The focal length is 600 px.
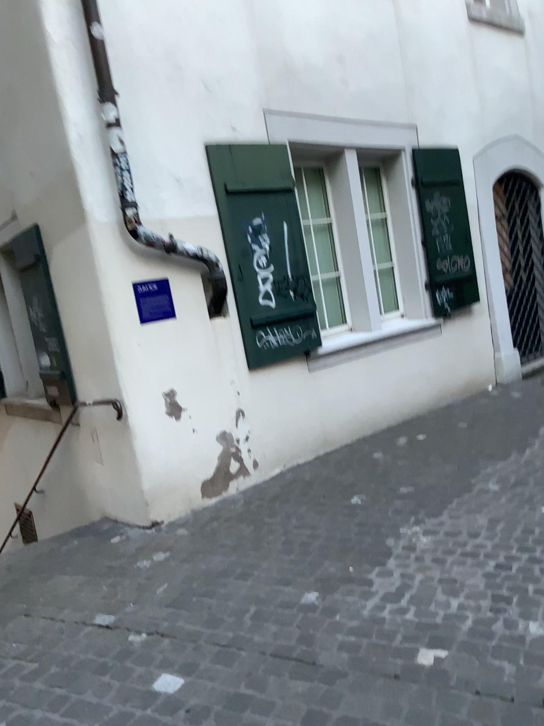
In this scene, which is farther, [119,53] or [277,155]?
[277,155]

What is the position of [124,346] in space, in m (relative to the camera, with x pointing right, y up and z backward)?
(-0.94, 0.06, -3.89)

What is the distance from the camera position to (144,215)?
4012 millimetres

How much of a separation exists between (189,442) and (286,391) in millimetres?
978

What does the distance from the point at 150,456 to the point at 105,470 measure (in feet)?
1.90

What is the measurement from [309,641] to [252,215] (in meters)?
3.15

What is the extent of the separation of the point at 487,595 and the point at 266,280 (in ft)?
9.27

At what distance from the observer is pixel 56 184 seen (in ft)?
13.1

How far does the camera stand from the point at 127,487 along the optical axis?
14.0 ft

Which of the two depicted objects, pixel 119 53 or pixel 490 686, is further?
pixel 119 53

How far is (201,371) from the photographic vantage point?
168 inches

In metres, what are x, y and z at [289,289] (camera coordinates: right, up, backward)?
(0.15, 0.52, -4.80)

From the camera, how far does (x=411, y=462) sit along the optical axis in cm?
437

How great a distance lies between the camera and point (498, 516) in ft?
10.8

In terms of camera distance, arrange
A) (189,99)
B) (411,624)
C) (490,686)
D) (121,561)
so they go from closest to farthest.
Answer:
(490,686), (411,624), (121,561), (189,99)

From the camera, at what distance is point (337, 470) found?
4445 millimetres

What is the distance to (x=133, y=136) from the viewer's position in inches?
157

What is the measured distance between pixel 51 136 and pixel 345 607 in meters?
3.32

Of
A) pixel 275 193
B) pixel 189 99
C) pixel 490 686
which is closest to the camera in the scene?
pixel 490 686

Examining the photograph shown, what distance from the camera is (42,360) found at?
4617 millimetres

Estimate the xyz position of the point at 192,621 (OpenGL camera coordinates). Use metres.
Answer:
(-0.34, -1.16, -2.63)

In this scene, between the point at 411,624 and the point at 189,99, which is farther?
the point at 189,99

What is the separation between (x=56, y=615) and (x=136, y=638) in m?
0.56
